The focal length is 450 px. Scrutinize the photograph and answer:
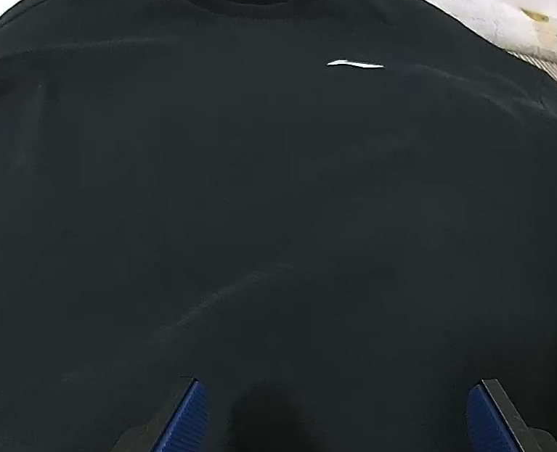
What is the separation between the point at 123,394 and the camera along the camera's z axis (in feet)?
0.518

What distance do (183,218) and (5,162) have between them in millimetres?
141

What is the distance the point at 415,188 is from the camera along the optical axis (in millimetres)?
238

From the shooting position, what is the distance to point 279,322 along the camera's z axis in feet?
0.597

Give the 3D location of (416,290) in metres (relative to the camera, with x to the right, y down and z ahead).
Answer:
(0.061, 0.029, 0.192)

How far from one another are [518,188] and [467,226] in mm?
51

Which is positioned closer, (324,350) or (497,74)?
(324,350)

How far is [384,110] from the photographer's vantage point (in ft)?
0.976

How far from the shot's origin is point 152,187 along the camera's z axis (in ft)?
0.773

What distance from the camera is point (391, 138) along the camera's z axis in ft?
0.892

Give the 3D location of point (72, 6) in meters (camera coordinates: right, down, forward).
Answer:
(-0.216, -0.227, 0.388)

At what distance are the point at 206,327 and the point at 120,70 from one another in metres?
0.239

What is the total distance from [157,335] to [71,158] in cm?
13.8

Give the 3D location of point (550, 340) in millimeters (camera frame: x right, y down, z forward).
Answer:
(119, 49, 166)

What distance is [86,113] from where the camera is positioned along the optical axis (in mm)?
283

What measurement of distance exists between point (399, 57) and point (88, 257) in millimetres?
303

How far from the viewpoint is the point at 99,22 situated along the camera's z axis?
0.379 meters

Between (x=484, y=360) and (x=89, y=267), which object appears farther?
(x=89, y=267)

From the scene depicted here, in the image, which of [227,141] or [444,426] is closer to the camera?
[444,426]

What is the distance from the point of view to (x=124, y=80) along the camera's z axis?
31.2cm

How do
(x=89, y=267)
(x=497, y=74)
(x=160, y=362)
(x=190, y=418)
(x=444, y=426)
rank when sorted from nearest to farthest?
(x=190, y=418), (x=444, y=426), (x=160, y=362), (x=89, y=267), (x=497, y=74)

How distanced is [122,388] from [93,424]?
19 millimetres

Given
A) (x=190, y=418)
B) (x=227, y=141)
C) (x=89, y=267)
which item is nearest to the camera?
(x=190, y=418)
